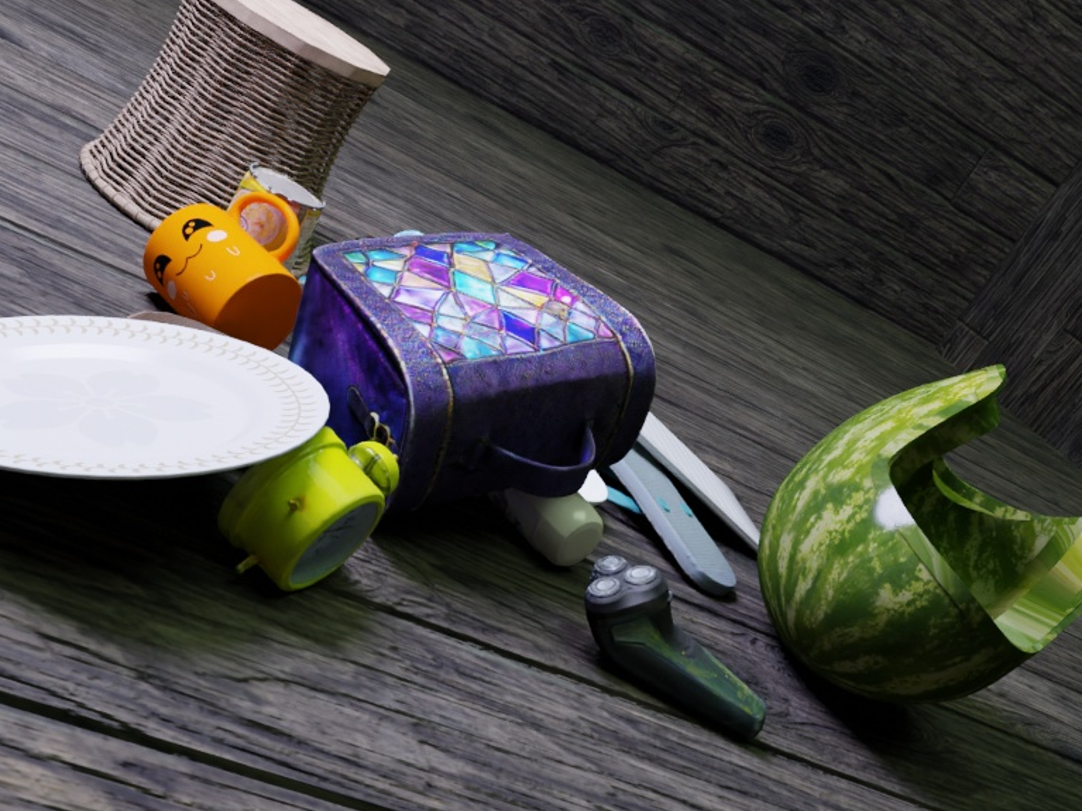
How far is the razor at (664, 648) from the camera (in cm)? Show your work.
Opposite edges: (601, 557), (746, 739)
True span parallel to the image plane: about 14.9 cm
Span in the image = sqrt((746 - 601)^2 + (739 - 557)^2) = 233 px
Focal length: about 1290 px
Distance = focal length * true span / span in the image = 1290 * 14.9 / 233 = 82.5 cm
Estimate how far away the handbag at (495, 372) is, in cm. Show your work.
Opposite edges: (290, 359), (655, 359)
True span parallel to the image plane: about 24.6 cm
Span in the image = 655 - 290 = 365 px
Distance = focal length * true span / span in the image = 1290 * 24.6 / 365 = 86.9 cm
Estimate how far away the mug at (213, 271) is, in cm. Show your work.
Opposite edges: (145, 277), (293, 277)
True span parallel to the image plane: about 10.8 cm
Span in the image = 293 - 145 = 148 px
Distance = focal length * true span / span in the image = 1290 * 10.8 / 148 = 94.1 cm
